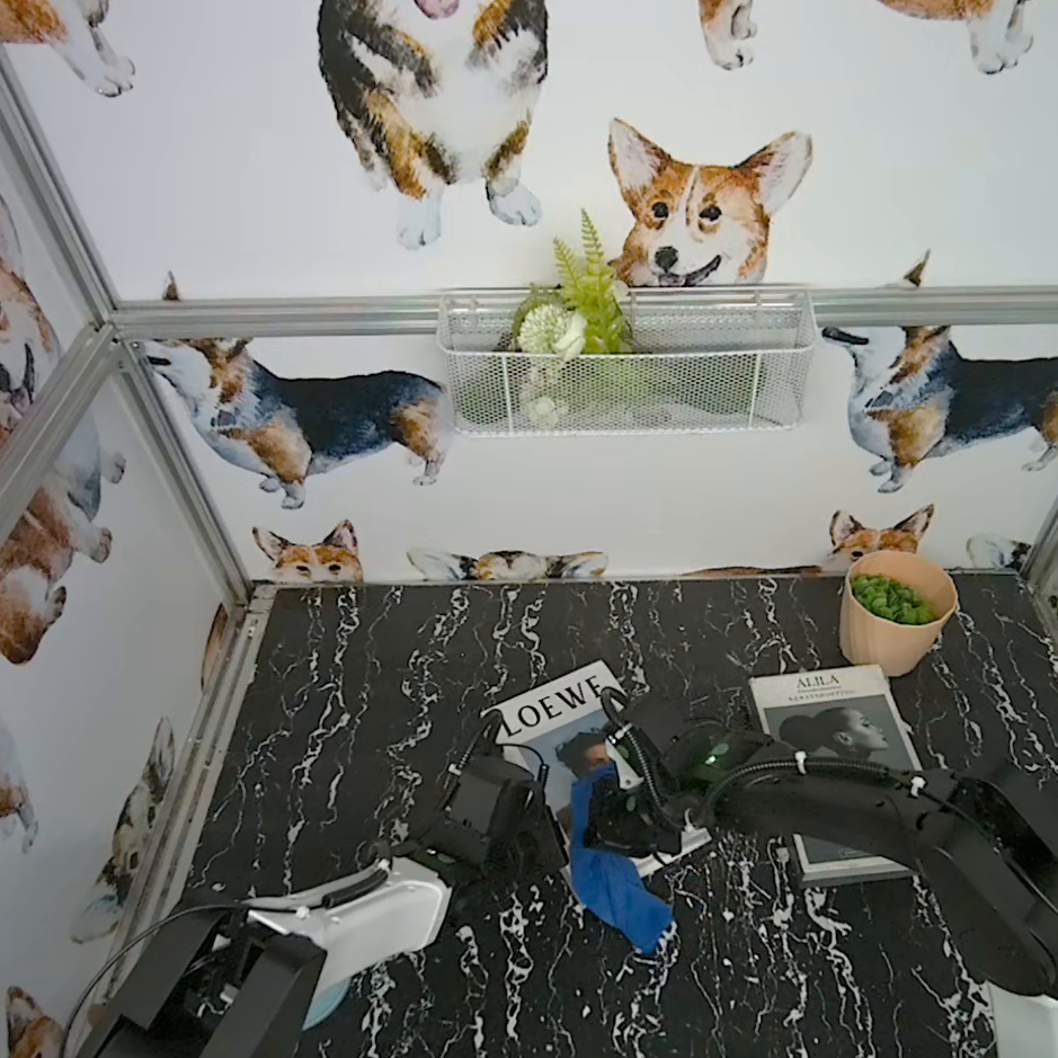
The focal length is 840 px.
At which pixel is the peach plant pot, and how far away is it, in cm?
(896, 606), 105.7 cm
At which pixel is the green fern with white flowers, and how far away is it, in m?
(584, 314), 0.832 m
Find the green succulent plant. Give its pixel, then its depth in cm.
(891, 598), 106.2 cm
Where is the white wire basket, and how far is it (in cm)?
(699, 356), 85.5 cm
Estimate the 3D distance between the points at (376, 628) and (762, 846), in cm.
61.2
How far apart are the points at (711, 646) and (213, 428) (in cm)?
70.9
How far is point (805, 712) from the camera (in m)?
1.045
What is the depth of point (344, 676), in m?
1.134
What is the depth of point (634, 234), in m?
0.905
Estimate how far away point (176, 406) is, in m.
1.038
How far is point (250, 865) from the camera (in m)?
0.956
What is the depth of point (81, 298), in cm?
89.7
